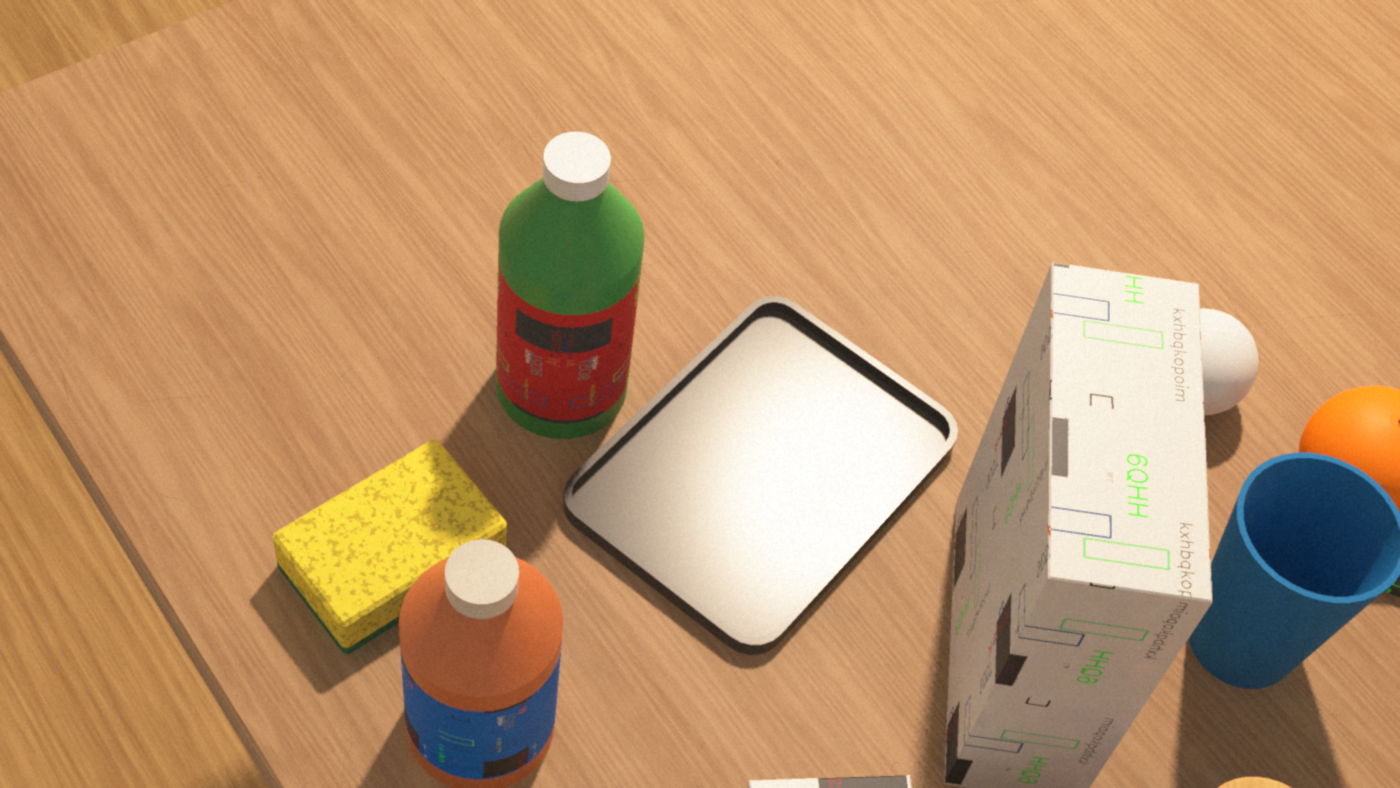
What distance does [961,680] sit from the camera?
924 mm

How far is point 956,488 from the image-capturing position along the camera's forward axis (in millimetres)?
1024

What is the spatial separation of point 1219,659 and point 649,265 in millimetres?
367

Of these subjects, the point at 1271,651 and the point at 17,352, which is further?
the point at 17,352

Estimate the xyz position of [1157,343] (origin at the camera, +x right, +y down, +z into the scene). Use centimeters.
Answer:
(19.3, -2.1, 83.1)

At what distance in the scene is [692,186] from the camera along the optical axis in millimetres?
1120

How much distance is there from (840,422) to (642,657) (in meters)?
0.173

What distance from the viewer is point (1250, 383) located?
103.5 centimetres

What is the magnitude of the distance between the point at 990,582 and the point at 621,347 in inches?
8.64

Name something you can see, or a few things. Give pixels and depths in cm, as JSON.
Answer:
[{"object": "bottle", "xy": [480, 667], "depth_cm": 81.7}, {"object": "box", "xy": [1079, 532], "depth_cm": 77.4}]

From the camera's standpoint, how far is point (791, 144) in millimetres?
1145

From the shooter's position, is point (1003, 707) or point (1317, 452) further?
point (1317, 452)

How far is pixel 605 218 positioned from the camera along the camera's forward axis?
904 mm

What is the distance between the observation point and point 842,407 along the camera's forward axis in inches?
41.01

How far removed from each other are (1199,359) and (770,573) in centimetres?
25.5

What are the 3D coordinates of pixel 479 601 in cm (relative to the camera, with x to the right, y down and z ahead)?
(-8.9, 8.4, 79.6)

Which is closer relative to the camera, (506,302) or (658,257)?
(506,302)

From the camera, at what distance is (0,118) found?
3.607 ft
